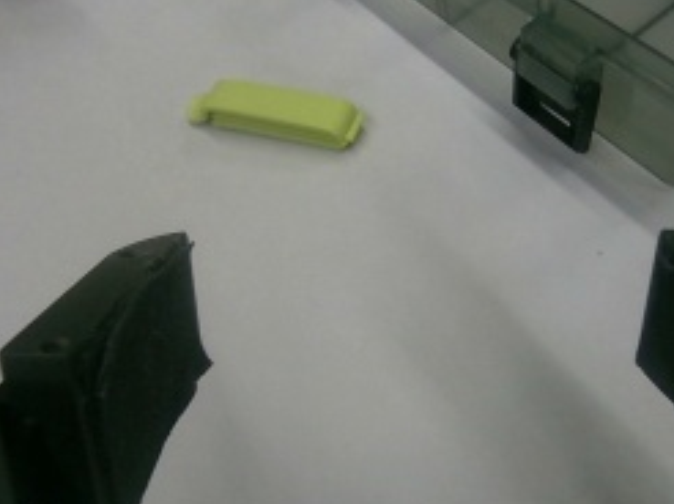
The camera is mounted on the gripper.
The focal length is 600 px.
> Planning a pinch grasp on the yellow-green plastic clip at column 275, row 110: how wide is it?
1.5 cm
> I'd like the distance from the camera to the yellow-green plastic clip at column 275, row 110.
19.0 cm
